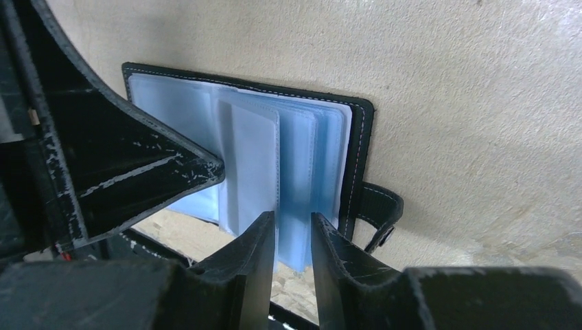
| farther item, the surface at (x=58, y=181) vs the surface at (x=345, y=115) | the surface at (x=345, y=115) |
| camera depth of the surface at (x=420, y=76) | 4.8 inches |
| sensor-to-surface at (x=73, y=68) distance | 4.1 inches |
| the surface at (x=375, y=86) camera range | 5.1 inches |
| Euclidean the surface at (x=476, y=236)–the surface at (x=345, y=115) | 3.3 inches |
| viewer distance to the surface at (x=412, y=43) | 4.6 inches |
